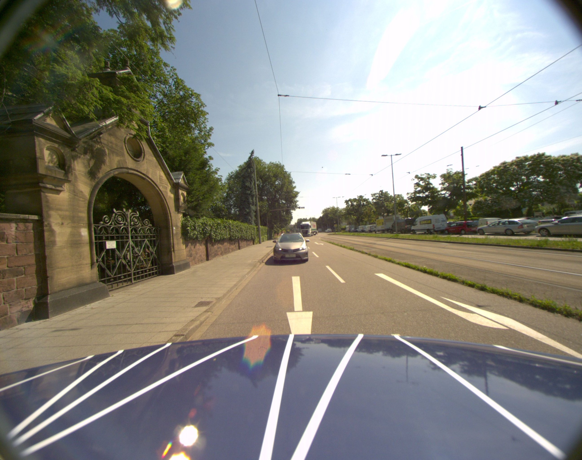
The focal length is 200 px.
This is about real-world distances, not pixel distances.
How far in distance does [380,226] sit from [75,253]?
46384 mm

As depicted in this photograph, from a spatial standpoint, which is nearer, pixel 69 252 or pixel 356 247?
pixel 69 252

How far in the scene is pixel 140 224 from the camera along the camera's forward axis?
8.48 m

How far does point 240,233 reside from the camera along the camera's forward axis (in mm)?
17553

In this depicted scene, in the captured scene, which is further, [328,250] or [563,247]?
[328,250]

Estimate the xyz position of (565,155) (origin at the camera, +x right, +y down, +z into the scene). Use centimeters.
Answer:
(5017, -1400, 3756)

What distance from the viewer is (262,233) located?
30505 mm

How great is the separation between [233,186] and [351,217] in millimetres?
42283

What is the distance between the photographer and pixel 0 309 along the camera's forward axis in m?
3.27

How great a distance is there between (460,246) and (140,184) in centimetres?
1760

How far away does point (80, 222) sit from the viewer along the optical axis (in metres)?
4.96

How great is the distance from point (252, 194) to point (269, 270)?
81.0 ft

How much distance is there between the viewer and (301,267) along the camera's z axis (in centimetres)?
945

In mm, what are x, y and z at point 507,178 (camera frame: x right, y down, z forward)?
(41952, -10424, 39788)

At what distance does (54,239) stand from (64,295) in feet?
3.80

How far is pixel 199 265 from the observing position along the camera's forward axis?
10.3 m

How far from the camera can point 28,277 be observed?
3662 mm

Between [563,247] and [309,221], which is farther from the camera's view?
[309,221]

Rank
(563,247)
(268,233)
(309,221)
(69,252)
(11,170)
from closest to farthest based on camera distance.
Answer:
(11,170)
(69,252)
(563,247)
(268,233)
(309,221)

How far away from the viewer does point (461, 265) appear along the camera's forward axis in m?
7.99

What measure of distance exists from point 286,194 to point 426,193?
25.0m

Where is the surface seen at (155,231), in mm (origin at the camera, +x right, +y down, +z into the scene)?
(-4857, -12, 7276)

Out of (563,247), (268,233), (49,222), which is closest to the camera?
(49,222)
